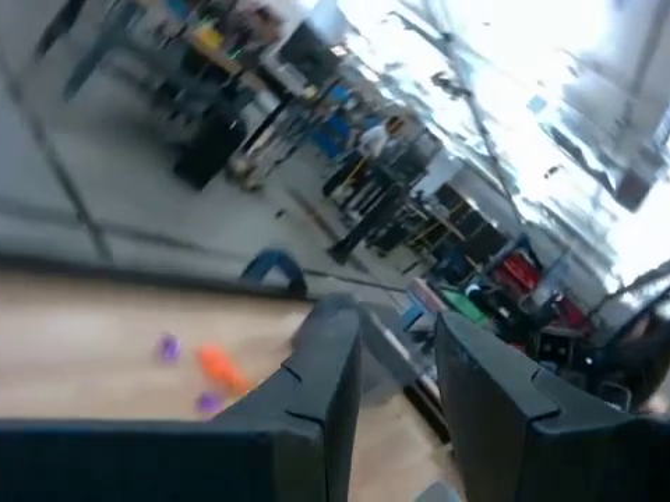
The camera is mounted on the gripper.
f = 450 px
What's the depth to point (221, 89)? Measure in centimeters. 348
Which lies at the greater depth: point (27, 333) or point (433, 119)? point (433, 119)
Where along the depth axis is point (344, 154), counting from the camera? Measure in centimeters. 443
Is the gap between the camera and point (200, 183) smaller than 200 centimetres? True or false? False.
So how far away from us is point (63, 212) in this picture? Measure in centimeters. 204
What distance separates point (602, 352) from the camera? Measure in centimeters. 57
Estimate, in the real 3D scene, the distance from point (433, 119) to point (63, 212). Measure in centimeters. 324
